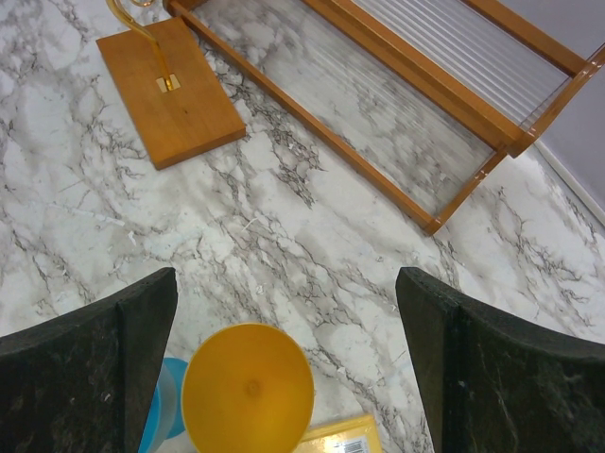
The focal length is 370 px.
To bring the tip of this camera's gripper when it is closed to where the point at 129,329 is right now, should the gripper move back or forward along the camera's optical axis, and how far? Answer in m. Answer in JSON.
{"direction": "back", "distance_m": 0.044}

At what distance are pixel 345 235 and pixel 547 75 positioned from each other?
27.4 cm

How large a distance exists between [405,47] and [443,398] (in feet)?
1.108

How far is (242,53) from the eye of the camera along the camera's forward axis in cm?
53.5

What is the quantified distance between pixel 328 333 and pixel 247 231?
148mm

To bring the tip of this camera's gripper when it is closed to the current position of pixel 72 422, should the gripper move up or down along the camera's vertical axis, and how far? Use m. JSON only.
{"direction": "down", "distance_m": 0.024}

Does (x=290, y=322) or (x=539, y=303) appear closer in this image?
(x=290, y=322)

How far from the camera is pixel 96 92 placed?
48.5 centimetres

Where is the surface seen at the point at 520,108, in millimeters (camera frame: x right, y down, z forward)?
(208, -116, 354)

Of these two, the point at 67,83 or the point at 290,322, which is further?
the point at 67,83

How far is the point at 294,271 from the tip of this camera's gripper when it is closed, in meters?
0.277

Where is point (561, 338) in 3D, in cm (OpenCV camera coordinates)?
(5.4, 2.3, 7.7)

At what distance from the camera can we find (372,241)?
0.449m

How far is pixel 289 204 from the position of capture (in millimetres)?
455

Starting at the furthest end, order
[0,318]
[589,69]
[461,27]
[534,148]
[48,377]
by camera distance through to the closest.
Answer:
1. [534,148]
2. [461,27]
3. [0,318]
4. [589,69]
5. [48,377]

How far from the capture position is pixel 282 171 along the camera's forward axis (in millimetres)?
470

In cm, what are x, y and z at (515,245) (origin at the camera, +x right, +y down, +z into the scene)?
(26.7, 2.2, 46.7)

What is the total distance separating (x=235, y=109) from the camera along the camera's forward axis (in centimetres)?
47.2

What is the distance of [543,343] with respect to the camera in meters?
0.071

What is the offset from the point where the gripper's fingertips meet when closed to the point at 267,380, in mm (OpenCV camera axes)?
(-23, 107, 156)

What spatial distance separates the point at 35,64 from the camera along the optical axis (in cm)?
49.0

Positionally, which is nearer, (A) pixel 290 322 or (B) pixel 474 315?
(B) pixel 474 315

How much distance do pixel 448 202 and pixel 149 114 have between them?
39.3 centimetres

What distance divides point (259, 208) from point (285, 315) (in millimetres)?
131

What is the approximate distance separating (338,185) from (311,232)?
0.243 feet

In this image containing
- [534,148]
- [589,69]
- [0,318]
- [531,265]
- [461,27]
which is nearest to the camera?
[589,69]

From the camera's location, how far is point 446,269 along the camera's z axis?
1.461 ft
